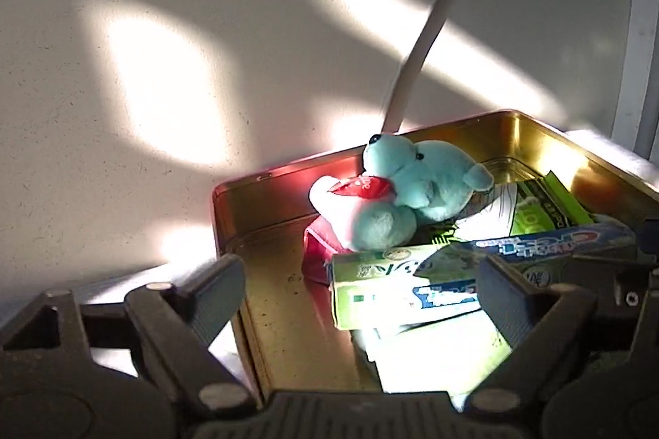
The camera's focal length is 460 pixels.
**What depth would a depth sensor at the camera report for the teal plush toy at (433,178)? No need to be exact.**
29 cm

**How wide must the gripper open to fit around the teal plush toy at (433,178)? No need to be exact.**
8 cm

